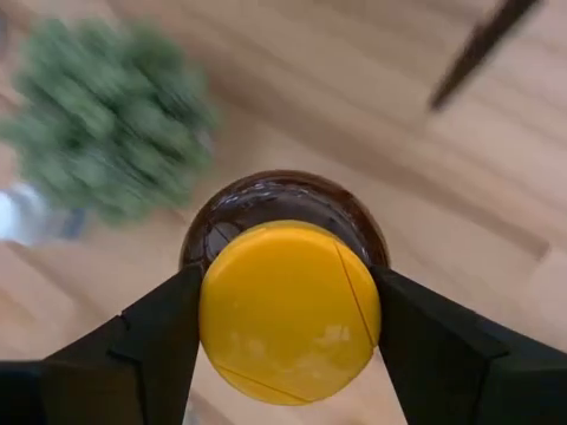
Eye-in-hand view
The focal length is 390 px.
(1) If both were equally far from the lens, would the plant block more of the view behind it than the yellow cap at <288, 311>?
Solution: Yes
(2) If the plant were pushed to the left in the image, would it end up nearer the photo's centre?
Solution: No
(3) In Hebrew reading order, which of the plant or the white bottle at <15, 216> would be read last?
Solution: The white bottle
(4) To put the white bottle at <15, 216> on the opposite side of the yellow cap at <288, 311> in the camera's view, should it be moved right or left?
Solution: Right
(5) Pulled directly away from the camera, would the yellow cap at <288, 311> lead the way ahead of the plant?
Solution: No
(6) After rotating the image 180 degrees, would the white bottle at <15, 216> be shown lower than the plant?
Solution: No
